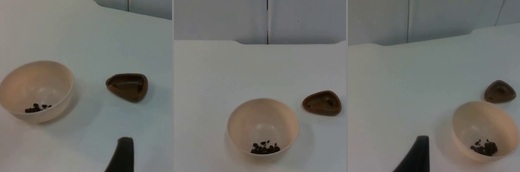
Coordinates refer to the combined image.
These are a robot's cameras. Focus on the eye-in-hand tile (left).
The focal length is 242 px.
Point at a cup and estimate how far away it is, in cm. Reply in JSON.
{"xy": [127, 87], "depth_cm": 54.2}
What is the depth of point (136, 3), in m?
0.79
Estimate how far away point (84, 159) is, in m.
0.44
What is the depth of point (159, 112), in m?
0.51
